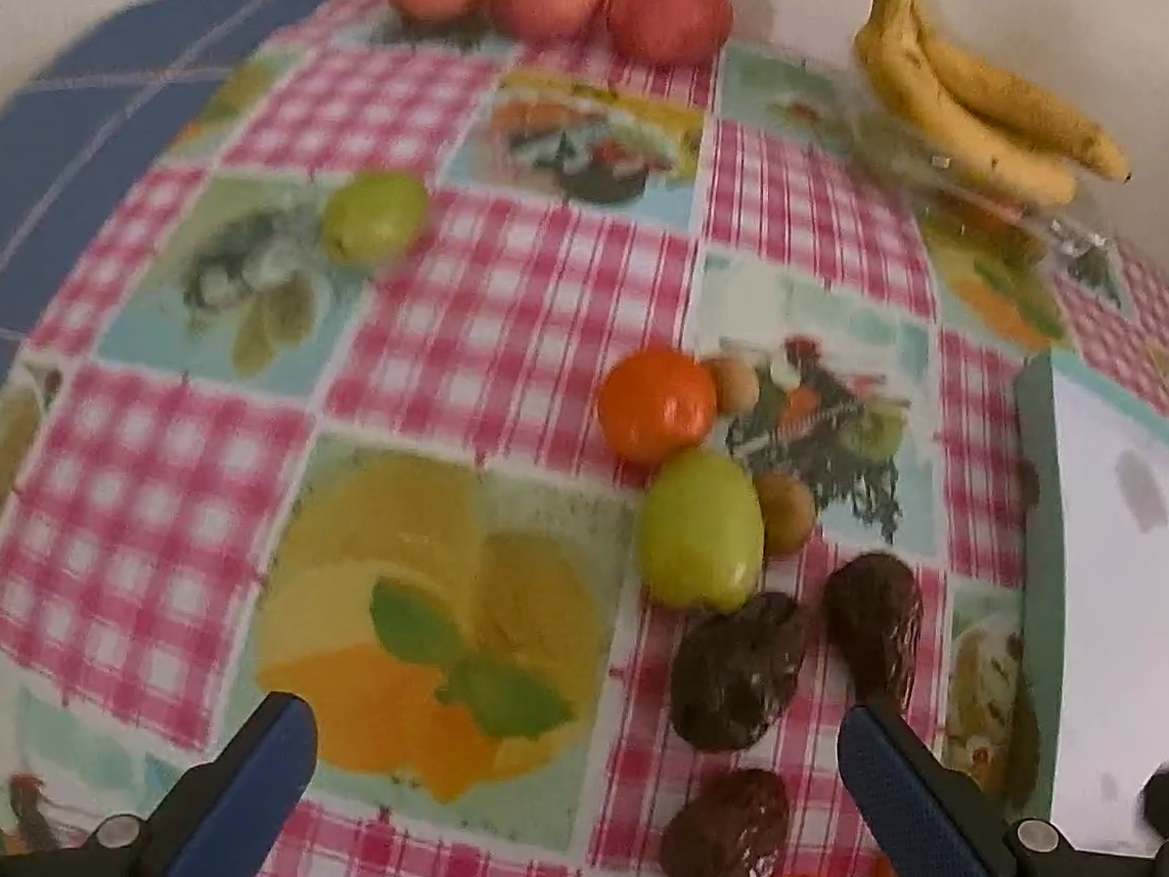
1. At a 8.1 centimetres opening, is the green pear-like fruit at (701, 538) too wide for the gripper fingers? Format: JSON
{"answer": false}
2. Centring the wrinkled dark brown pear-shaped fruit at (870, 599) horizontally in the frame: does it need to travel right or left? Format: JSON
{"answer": "left"}
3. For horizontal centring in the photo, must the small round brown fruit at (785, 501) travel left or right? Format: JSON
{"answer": "left"}
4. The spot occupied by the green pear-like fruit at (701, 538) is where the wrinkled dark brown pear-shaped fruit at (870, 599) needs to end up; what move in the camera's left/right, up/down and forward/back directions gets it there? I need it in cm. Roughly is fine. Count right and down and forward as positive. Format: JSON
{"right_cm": -6, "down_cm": -2, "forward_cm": -1}
